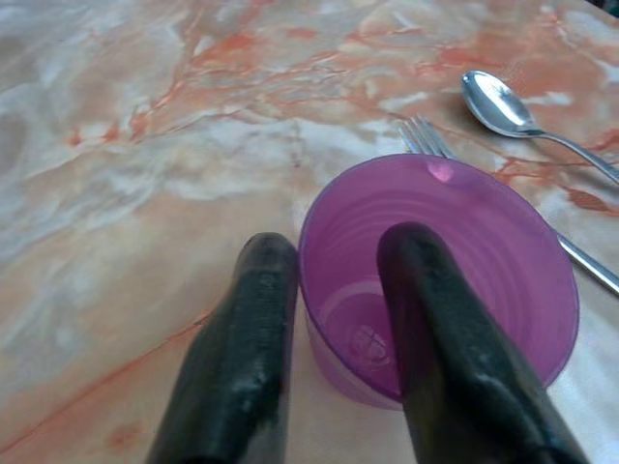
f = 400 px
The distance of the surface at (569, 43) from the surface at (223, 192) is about 318 millimetres.
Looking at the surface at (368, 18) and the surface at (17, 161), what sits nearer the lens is the surface at (17, 161).
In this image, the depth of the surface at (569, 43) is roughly 328 millimetres.
